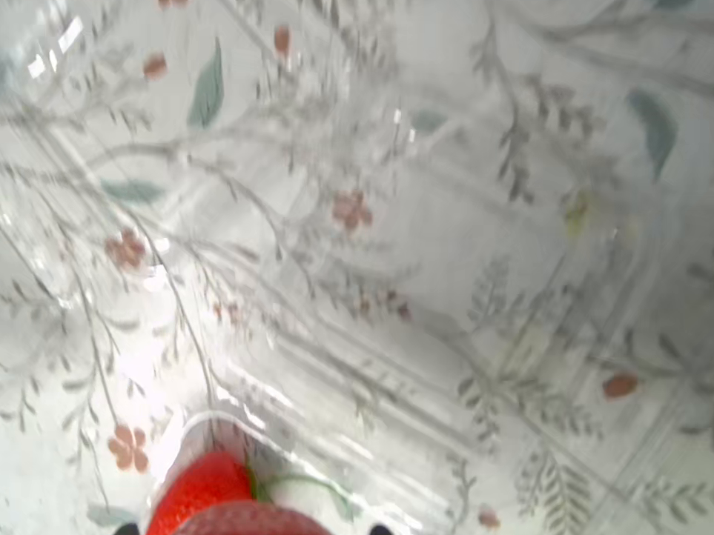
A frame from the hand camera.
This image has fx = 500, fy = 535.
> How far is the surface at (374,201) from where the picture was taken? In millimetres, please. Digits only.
181
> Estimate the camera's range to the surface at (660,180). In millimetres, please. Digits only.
182
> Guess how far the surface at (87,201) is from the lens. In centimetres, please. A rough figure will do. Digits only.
18
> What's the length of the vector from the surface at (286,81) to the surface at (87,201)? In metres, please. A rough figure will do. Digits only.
0.09
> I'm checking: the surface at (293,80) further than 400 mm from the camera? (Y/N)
N
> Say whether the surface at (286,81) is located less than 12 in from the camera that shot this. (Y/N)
Y
